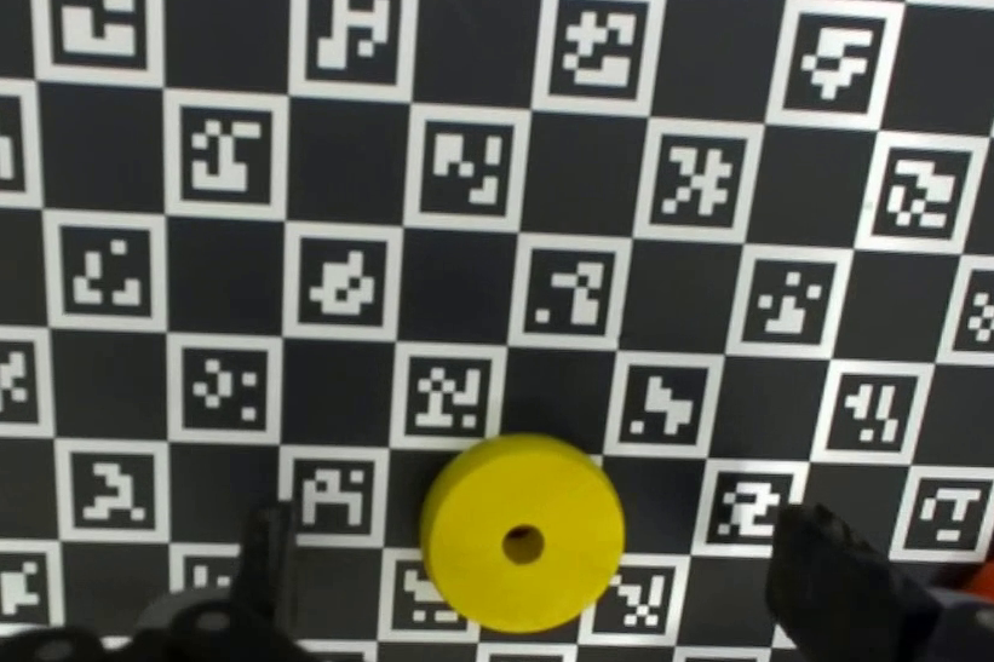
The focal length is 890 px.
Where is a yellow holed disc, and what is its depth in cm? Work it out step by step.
Location: (524, 502)
Endpoints: (429, 580), (614, 488)
Size in pixels = sqrt((614 - 429)^2 + (580 - 488)^2) = 207 px
True size ≈ 3.6 cm
Depth = focal length * true size / size in pixels = 890 * 3.6 / 207 = 15.5 cm
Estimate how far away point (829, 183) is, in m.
0.15
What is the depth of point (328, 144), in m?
0.15
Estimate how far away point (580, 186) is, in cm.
15.1
